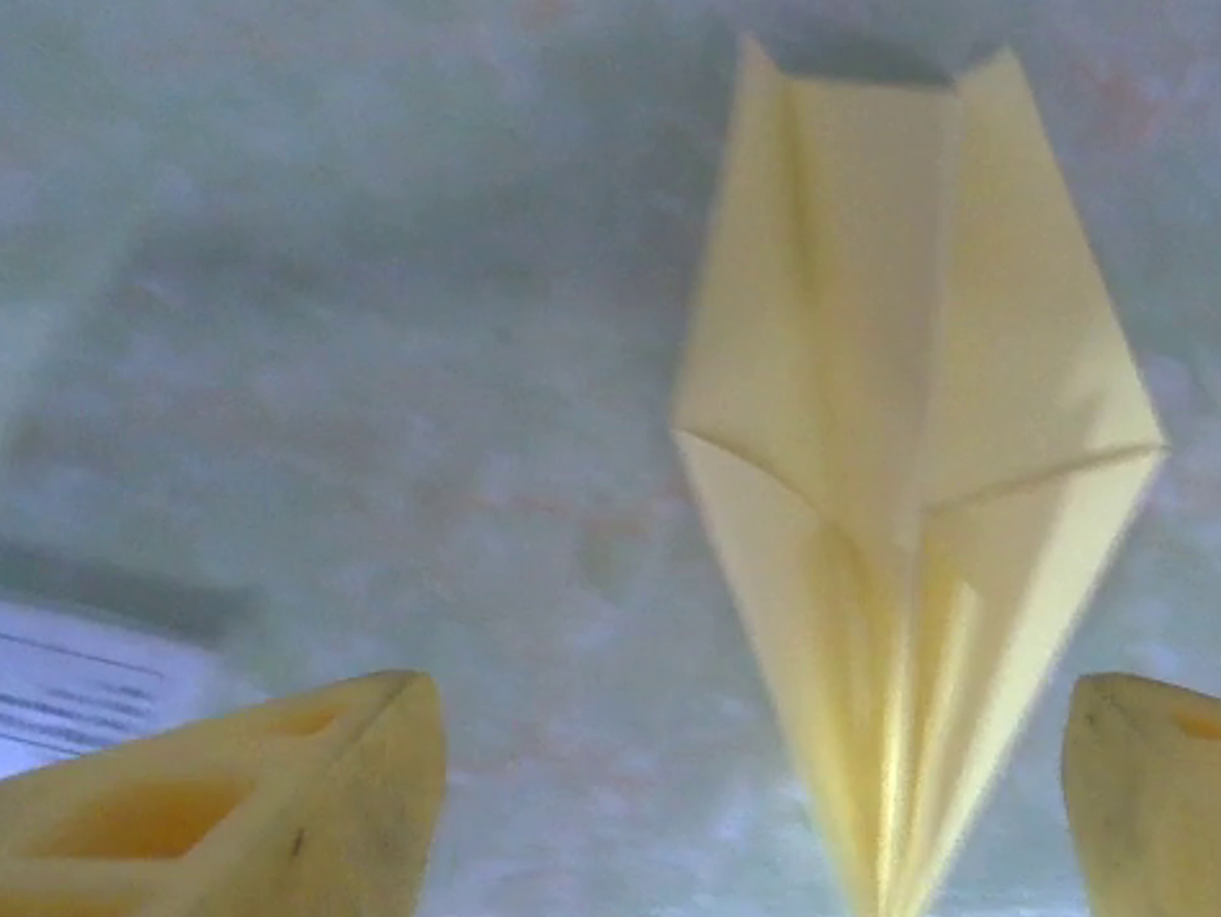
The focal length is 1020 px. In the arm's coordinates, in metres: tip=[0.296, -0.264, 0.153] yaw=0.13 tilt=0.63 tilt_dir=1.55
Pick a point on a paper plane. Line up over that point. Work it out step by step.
Paper plane: pixel (910, 506)
Going straight down, the gripper lands at: (687, 542)
Offset right in the picture ≈ 0.049 m
Offset up in the picture ≈ 0.010 m
Picture right, in the arm's axes = (cos(yaw), sin(yaw)) = (cos(0.13), sin(0.13)) = (0.992, 0.130)
Picture up, in the arm's axes = (-sin(yaw), cos(yaw)) = (-0.130, 0.992)
Move = offset right · picture right + offset up · picture up = 0.049 · (0.992, 0.130) + 0.010 · (-0.130, 0.992) = (0.047, 0.016) m
New position = tip + move = (0.296, -0.264) + (0.047, 0.016) = (0.343, -0.248) m
Length of the move = √(0.047² + 0.016²) = 0.050 m
Lined up before moving (within 0.02 m)? 0.050 ≥ 0.02, so no
